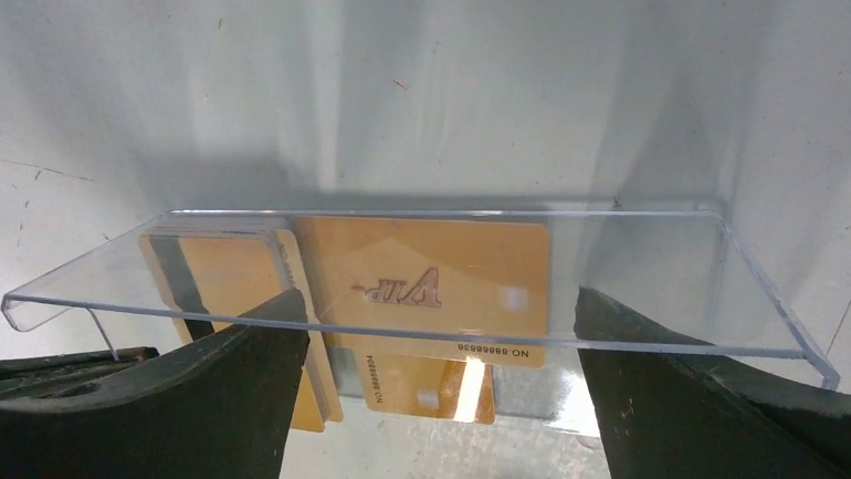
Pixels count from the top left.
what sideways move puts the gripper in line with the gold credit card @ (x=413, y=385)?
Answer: Roughly 11 mm to the left for the gold credit card @ (x=413, y=385).
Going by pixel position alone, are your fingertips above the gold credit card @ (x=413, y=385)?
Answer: Yes.
